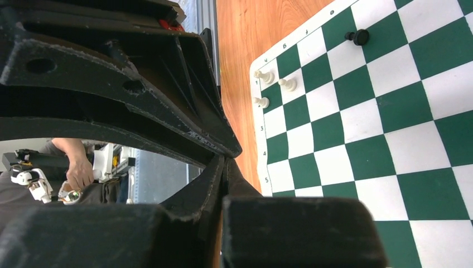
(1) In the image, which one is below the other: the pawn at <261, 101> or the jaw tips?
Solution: the jaw tips
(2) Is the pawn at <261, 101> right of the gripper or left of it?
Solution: right
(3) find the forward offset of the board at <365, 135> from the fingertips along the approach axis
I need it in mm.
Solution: about 63mm
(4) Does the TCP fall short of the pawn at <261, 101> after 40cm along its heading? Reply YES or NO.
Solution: NO
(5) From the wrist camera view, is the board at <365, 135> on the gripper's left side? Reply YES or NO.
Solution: NO
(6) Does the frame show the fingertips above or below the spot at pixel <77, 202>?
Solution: above
